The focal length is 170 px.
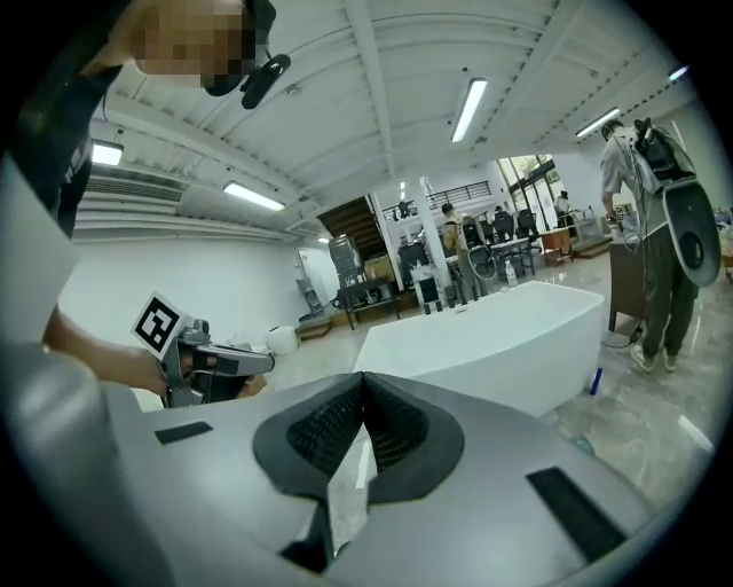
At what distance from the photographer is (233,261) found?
2.916m

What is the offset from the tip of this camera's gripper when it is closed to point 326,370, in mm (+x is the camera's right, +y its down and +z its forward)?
(-492, 989, 1962)

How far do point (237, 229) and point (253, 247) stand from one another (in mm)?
873

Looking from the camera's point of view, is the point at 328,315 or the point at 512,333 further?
the point at 328,315

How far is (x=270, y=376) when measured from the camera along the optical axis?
2270 mm

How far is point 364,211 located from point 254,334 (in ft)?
12.664

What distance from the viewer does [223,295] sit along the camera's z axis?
259.3 cm

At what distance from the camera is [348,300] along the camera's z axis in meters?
3.839

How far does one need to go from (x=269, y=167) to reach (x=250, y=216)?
1486 millimetres

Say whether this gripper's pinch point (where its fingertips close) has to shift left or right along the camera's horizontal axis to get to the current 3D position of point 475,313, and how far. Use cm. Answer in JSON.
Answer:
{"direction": "right", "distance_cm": 74.7}

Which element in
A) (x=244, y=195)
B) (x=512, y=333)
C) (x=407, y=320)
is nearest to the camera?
(x=512, y=333)

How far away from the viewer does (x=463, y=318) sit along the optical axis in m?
1.039

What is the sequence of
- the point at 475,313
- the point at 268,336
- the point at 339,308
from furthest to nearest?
1. the point at 339,308
2. the point at 268,336
3. the point at 475,313

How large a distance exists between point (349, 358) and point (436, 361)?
68.78 inches

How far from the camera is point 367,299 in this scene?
149.91 inches

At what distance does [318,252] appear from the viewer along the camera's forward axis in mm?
6001

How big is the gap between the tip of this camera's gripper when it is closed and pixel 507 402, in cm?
99.7

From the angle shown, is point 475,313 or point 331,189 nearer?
point 475,313

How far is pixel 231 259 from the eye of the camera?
9.500 ft

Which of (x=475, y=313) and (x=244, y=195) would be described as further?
(x=244, y=195)

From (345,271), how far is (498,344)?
3.644 m

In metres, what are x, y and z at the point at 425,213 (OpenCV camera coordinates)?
(1.202, -1.534, 3.204)

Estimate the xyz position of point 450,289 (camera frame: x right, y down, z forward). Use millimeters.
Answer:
(1662, -9, 3171)

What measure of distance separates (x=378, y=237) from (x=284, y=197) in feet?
8.838

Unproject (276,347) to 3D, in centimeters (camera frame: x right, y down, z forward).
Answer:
(-176.7, 115.1, 309.9)

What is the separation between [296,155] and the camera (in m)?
1.984

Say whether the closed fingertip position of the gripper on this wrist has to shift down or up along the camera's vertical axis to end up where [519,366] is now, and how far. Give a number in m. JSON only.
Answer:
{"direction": "down", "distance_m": 0.286}
